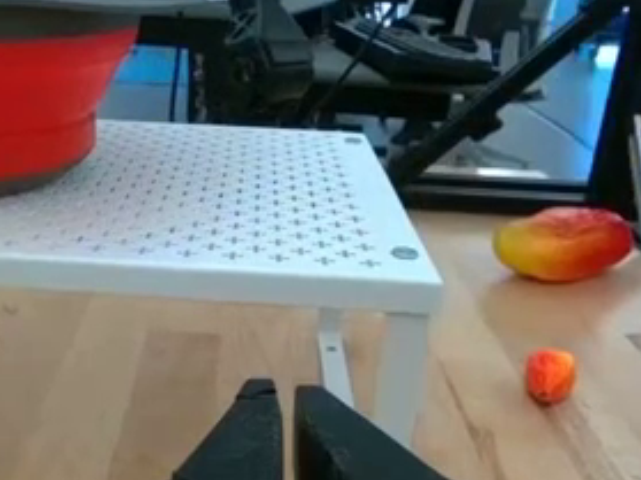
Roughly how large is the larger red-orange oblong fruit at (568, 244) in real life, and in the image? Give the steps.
Actual size ≈ 11.2 cm
Edge pixels: (495, 244), (632, 244)
Size in the image = 632 − 495 = 137 px
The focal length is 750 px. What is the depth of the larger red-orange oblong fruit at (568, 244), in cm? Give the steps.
Distance from the camera = focal length × actual size / size in the image = 750 × 11.2 / 137 = 61.3 cm
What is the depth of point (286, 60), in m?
0.70
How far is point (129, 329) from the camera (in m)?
0.49
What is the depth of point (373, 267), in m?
0.25
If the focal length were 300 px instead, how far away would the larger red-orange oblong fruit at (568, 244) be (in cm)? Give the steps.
Distance from the camera = focal length × actual size / size in the image = 300 × 11.2 / 137 = 24.5 cm
